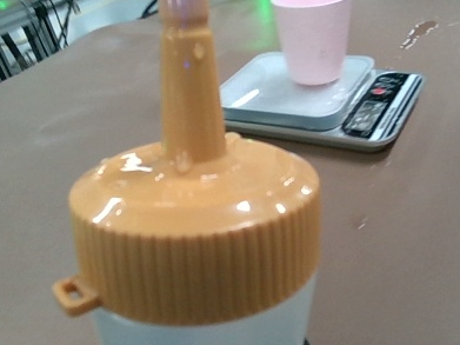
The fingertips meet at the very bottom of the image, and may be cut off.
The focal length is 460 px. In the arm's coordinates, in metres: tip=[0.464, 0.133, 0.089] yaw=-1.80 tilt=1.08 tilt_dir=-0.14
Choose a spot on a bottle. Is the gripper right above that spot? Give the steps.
Bottle: at (198, 277)
Spot straight below the gripper: below the image
Offset right in the image: about 0.014 m
Offset up in the image: about -0.045 m, ignoring height (the point only appears above the landing spot because of the viewpoint)
Image right, in the arm's axes = (cos(yaw), sin(yaw)) = (cos(-1.80), sin(-1.80)) = (-0.227, -0.974)
Image up, in the arm's axes = (-sin(yaw), cos(yaw)) = (0.974, -0.227)
Move = offset right * image right + offset up * image up = 0.014 * (-0.227, -0.974) + (-0.045) * (0.974, -0.227) = (-0.047, -0.003) m
New position = tip + move = (0.464, 0.133) + (-0.047, -0.003) = (0.417, 0.130) m
Length of the move = sqrt((-0.047)^2 + (-0.003)^2) = 0.047 m
Lined up (within 0.02 m)? 0.047 >= 0.02, so no
